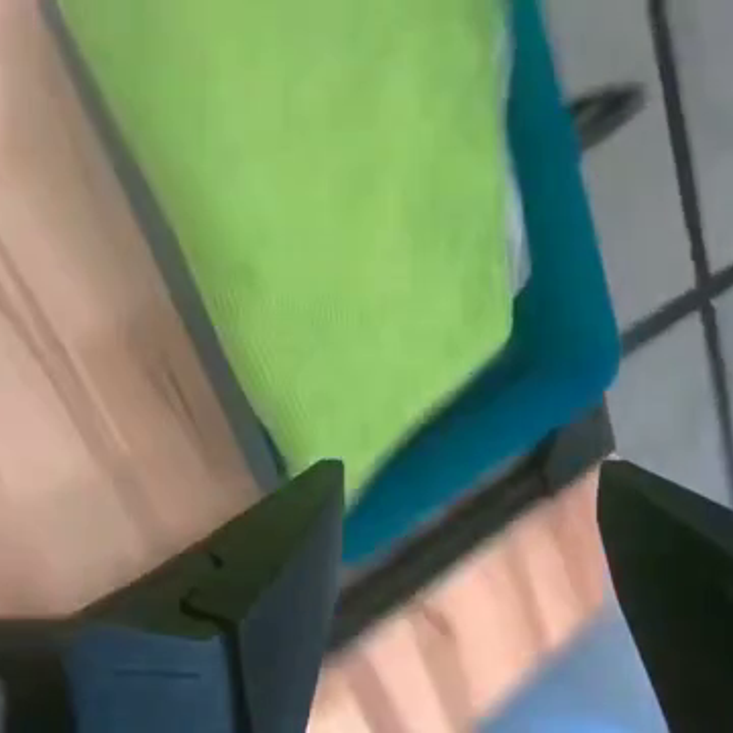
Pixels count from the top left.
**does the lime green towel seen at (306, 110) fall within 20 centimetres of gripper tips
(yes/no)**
Yes.

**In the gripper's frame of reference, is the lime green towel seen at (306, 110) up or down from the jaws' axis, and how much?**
Up: 5.9 centimetres.

